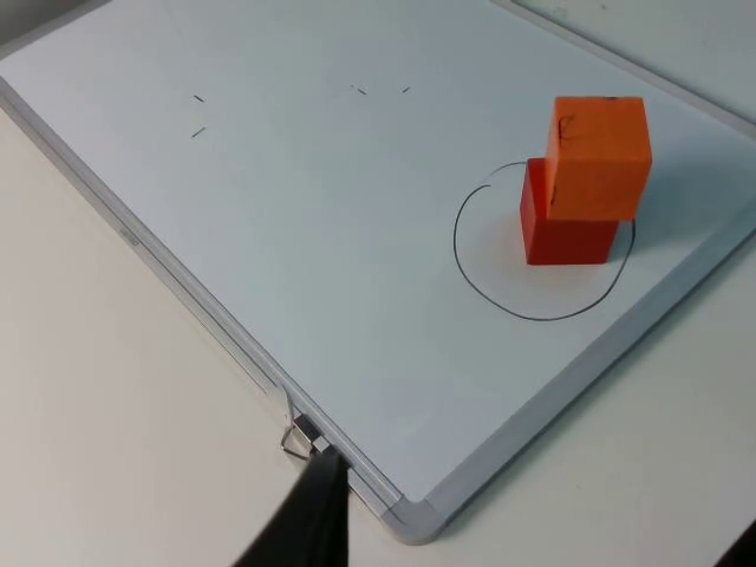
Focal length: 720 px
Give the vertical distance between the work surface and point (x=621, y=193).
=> Approx. 8.0 cm
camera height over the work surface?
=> Approx. 39.0 cm
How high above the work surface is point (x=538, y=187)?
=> Approx. 5.8 cm
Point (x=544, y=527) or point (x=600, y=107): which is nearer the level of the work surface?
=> Point (x=544, y=527)
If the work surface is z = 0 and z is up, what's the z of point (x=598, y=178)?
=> Approx. 9.1 cm
